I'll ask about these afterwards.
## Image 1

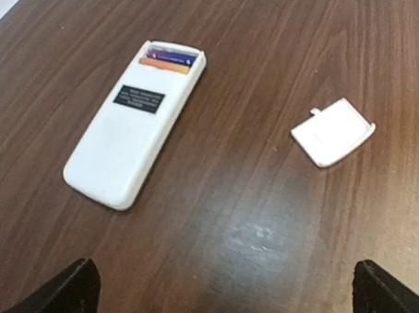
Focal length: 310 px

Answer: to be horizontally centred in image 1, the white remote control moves right.
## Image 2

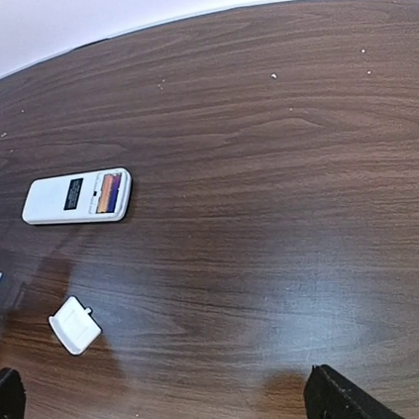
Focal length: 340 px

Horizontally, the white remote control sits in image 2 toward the left.
